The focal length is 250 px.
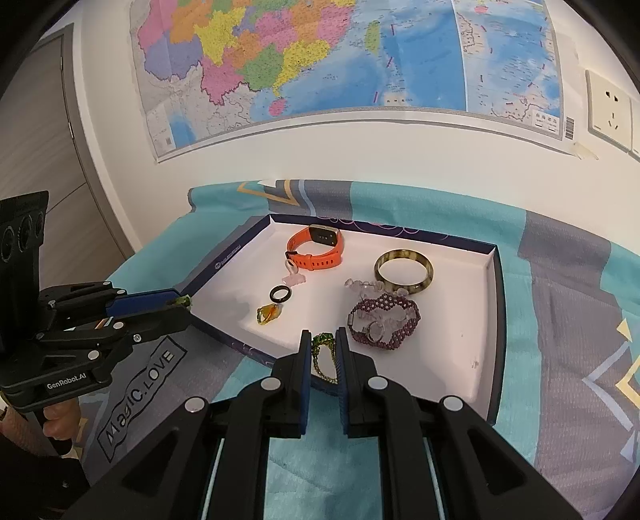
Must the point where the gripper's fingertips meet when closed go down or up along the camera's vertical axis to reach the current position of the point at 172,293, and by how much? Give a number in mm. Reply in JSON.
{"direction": "up", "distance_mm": 24}

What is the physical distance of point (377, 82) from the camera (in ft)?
0.769

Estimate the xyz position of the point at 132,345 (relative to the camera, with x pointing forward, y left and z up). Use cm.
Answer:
(10.6, 10.9, -3.9)

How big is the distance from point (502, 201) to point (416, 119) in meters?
0.155

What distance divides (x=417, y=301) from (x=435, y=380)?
0.080m

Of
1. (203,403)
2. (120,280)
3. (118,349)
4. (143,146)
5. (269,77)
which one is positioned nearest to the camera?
(203,403)

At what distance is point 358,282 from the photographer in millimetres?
237

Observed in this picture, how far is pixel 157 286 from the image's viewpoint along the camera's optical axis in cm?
31.1

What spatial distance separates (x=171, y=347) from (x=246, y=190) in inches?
13.00

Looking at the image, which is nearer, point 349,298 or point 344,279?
point 349,298

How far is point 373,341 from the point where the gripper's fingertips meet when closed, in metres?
0.072

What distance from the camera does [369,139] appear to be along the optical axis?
29.7cm

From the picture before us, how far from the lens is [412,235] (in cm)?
25.5

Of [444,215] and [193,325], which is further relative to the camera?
[444,215]

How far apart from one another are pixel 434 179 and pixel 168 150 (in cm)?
65.3

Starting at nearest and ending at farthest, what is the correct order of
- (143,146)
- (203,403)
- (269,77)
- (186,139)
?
(203,403)
(269,77)
(186,139)
(143,146)

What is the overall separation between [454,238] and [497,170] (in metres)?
0.125

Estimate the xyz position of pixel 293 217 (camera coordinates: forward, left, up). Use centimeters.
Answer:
(32.5, 3.7, 8.1)

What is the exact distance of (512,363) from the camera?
5.73 inches

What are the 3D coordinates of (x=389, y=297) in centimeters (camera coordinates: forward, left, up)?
(20.9, -6.0, -1.8)

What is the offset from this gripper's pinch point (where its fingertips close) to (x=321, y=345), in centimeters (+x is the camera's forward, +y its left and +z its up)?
(0.3, 0.1, -0.1)

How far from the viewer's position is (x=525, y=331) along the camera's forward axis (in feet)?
0.528

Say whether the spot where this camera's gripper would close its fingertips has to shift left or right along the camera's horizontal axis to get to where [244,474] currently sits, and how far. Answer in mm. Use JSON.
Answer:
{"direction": "left", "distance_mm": 19}

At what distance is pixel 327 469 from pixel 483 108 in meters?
0.383

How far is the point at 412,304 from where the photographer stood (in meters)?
0.195

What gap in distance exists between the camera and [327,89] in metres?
0.269
